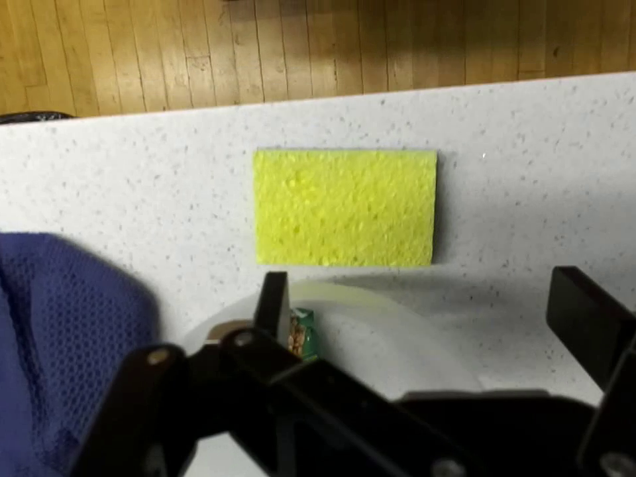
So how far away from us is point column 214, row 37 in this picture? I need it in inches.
44.0 inches.

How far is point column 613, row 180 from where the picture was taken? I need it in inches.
11.7 inches.

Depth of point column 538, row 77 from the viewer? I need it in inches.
41.7 inches.

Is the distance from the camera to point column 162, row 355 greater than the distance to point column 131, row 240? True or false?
False.

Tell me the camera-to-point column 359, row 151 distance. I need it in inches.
11.8 inches.

